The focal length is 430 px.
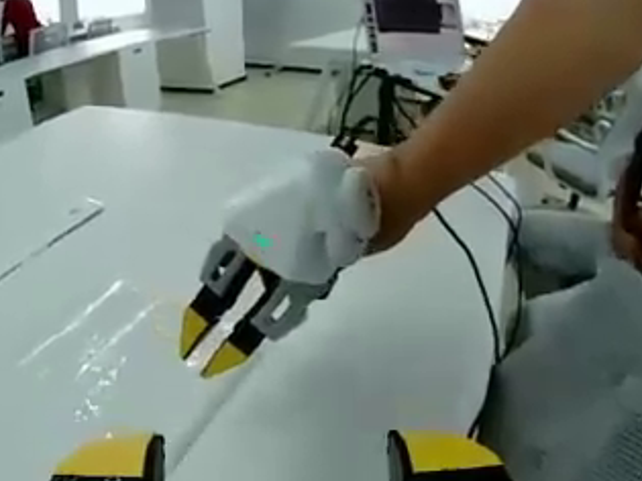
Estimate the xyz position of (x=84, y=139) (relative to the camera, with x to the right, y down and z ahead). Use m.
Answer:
(-0.552, -0.239, 0.891)

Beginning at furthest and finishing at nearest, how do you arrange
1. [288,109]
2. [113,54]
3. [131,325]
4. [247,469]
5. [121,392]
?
1. [288,109]
2. [113,54]
3. [131,325]
4. [121,392]
5. [247,469]

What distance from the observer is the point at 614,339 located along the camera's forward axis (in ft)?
0.85

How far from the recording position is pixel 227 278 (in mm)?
301

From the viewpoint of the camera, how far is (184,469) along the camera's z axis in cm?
28.7

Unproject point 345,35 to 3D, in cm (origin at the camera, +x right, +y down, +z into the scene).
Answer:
(19.2, -138.3, 270.7)

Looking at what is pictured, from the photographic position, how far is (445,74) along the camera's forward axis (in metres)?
0.73

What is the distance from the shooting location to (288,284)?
293mm

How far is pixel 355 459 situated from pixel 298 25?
16.380 ft

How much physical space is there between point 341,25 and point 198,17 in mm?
1589

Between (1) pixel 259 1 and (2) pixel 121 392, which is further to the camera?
(1) pixel 259 1

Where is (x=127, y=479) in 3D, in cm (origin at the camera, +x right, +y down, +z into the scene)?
(-4.2, 5.4, 7.9)

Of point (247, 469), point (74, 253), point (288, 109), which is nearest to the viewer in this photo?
point (247, 469)

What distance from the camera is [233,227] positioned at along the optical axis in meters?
0.23

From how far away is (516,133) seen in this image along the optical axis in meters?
0.26

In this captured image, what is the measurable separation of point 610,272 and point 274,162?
0.60 metres

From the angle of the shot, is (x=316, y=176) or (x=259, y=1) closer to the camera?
(x=316, y=176)

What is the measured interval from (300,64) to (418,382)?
16.233ft

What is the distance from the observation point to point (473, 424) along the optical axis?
0.33 meters

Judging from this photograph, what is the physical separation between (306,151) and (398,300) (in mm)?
438

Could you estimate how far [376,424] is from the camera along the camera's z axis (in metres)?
0.33

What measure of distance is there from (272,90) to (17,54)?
2596mm

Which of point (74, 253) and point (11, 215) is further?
point (11, 215)
